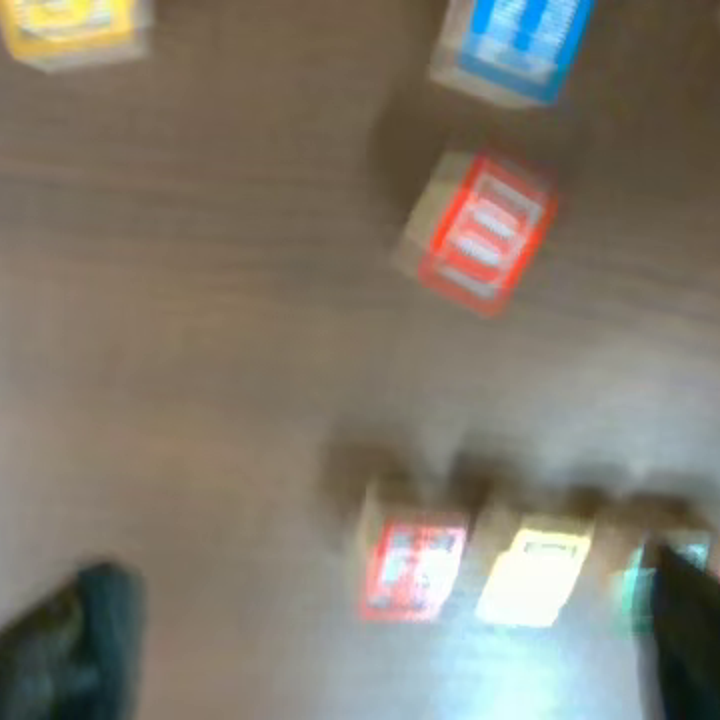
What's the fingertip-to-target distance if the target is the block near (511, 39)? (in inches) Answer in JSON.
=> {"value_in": 5.9}
